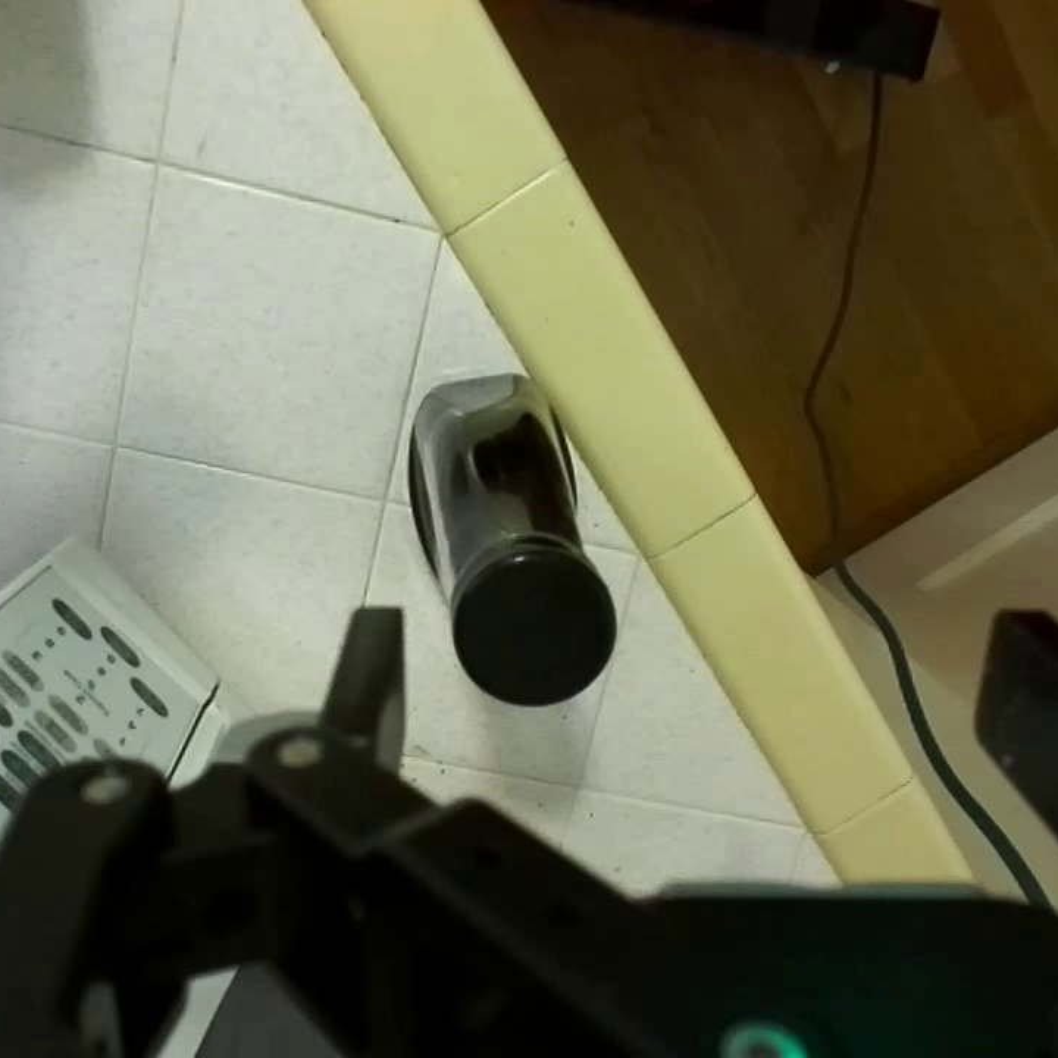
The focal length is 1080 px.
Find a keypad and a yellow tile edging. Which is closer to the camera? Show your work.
Keypad: pixel (41, 719), depth ≈ 30.7 cm
Yellow tile edging: pixel (634, 390), depth ≈ 42.9 cm
Comparison: 30.7 < 42.9
Answer: keypad
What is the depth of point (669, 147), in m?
1.223
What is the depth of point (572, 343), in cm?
42.2
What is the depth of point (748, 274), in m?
1.266
